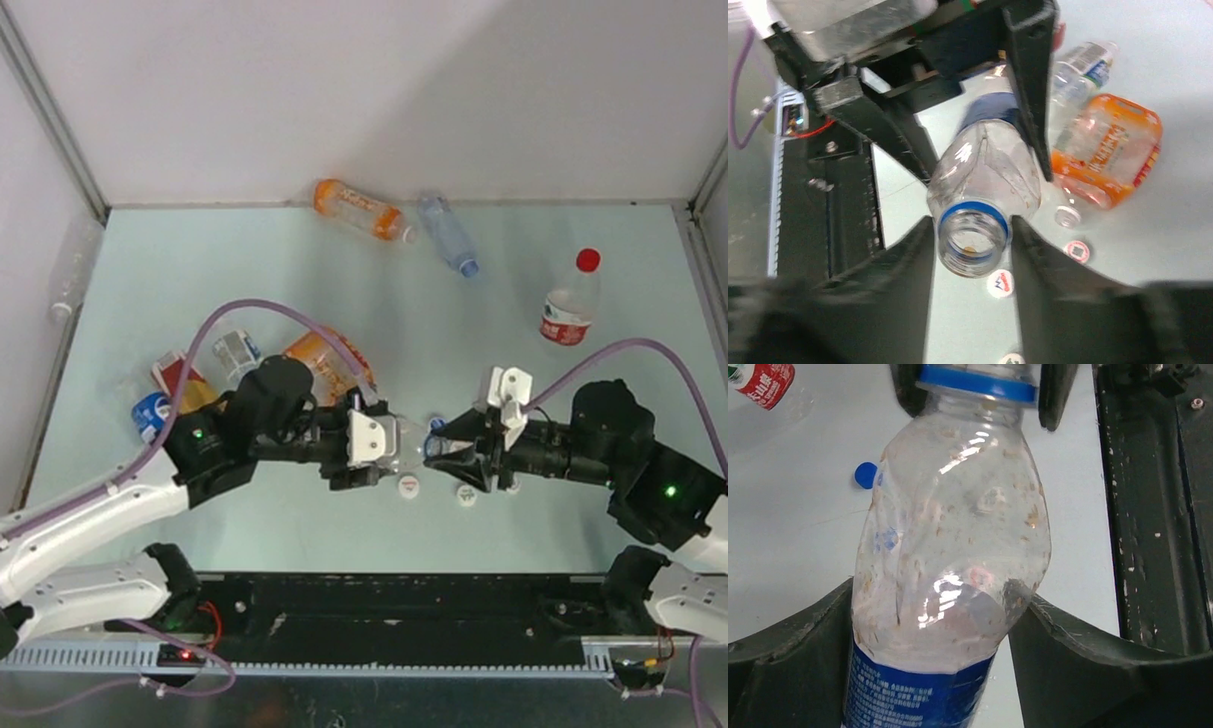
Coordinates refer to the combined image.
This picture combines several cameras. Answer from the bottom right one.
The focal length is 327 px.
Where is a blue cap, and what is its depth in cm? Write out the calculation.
Location: (865, 475)
Edge pixels: (861, 487), (868, 462)
Apparent size = √((868 − 861)² + (487 − 462)²) = 26 px
Physical size ≈ 3.2 cm
Depth = focal length × physical size / apparent size = 327 × 3.2 / 26 = 40.2 cm
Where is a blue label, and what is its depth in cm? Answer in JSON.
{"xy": [912, 696], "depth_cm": 9.5}
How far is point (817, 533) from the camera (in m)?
0.398
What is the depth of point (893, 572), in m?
0.091
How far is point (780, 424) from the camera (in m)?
0.457
